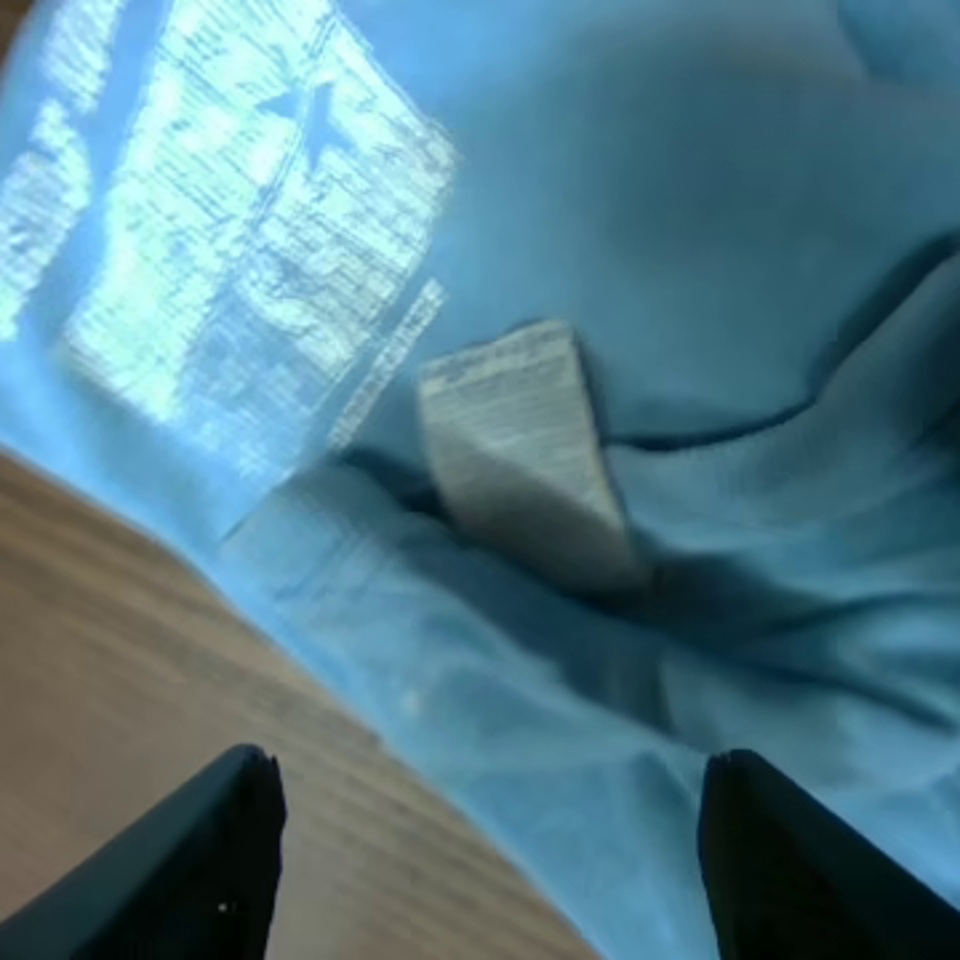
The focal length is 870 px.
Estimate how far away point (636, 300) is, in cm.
16.3
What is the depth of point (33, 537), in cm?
22.2
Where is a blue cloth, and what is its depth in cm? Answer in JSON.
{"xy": [950, 302], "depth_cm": 13.9}
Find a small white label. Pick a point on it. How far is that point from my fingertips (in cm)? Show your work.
Where the fingertips would meet: pixel (486, 794), depth: about 9.5 cm
Small white label: pixel (505, 401), depth: about 17.3 cm
Forward = object depth - fingertip depth = 17.3 - 9.5 = 7.8 cm
Right of the fingertips: about 0.4 cm
Down from the fingertips: about -5.0 cm
Straight-line distance = sqrt(forward^2 + right^2 + down^2) = sqrt(7.8^2 + 0.4^2 + (-5.0)^2) = 9.3 cm
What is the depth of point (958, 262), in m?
0.140
